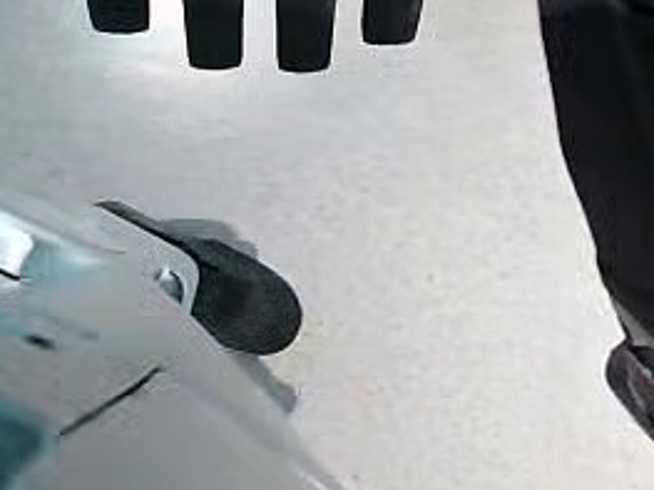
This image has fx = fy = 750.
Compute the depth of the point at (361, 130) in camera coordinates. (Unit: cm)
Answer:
The camera is 61.2 cm from the point at (361, 130).
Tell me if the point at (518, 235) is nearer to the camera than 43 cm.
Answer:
no
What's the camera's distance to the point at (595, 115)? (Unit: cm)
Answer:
Its depth is about 7.7 cm.
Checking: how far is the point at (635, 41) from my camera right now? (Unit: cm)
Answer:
About 6.8 cm.
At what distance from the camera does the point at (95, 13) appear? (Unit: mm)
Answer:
Looks like 139 mm.
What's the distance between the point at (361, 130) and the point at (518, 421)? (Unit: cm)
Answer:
About 26.0 cm.
